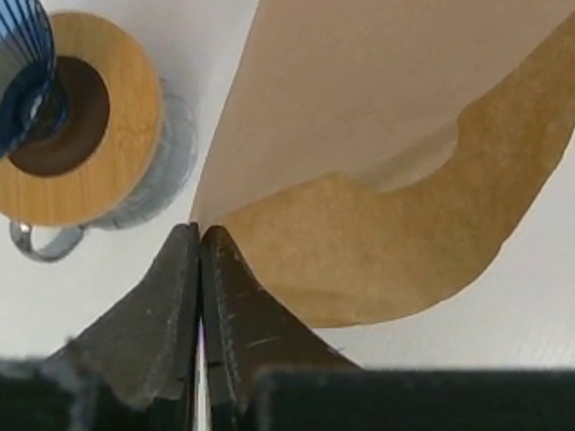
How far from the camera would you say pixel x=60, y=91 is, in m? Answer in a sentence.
The range from the camera to pixel x=60, y=91 is 0.345 m.
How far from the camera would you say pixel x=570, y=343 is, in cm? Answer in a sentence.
The camera sees pixel x=570, y=343 at a depth of 40.3 cm.
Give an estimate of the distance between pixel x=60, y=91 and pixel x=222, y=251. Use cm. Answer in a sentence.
The straight-line distance between pixel x=60, y=91 and pixel x=222, y=251 is 25.4 cm.
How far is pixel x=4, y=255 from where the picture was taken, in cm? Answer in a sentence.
Relative to the camera, pixel x=4, y=255 sits at a depth of 48.2 cm.
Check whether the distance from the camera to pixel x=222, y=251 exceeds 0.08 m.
Yep.
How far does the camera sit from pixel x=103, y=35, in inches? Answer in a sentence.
Measured from the camera, pixel x=103, y=35 is 14.4 in away.
